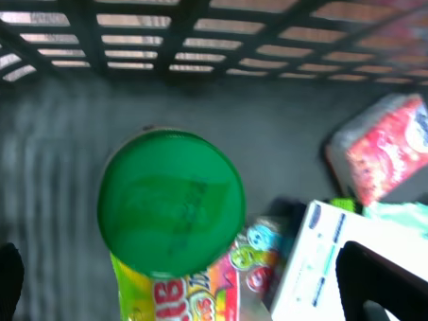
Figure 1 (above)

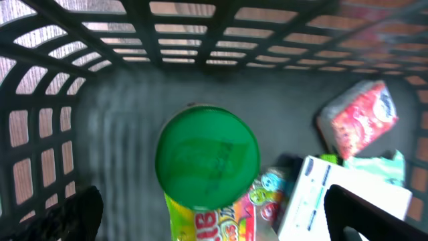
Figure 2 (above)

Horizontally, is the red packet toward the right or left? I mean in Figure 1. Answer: Right.
